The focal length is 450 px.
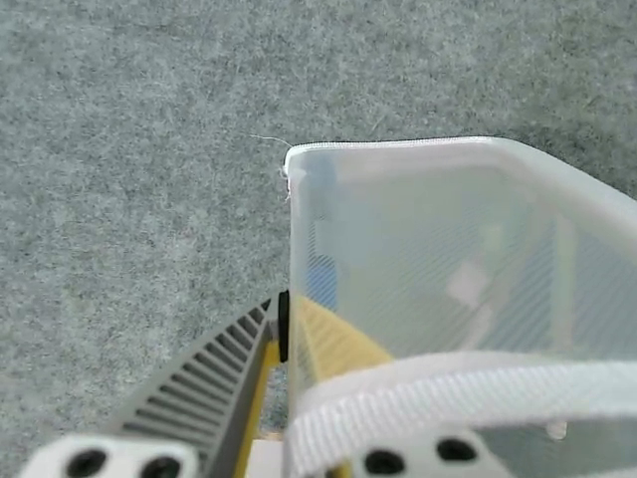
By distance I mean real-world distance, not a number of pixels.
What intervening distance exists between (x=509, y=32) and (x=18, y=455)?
37.4cm

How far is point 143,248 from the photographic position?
10.10 inches

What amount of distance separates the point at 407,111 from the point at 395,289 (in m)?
0.114

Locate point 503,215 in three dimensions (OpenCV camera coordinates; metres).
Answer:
(0.085, -0.008, 0.197)

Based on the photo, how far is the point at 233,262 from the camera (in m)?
0.260

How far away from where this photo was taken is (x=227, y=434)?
6.3 centimetres

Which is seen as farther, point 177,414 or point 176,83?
point 176,83

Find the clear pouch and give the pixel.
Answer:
(438, 270)

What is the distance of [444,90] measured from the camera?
25.6 centimetres

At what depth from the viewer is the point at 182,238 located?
0.257 m

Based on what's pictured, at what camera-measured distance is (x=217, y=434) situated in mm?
62

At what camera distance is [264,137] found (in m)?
0.253

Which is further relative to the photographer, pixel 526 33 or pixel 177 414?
pixel 526 33

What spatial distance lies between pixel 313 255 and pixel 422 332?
0.186 ft

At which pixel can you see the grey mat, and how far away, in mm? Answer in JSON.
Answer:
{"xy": [120, 149], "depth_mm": 250}

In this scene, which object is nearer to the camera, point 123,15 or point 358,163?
point 358,163

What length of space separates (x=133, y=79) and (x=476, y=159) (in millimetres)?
182

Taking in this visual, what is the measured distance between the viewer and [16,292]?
25.5 cm

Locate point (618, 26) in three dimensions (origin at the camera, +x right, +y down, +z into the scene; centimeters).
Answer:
(17.9, -11.9, 25.8)
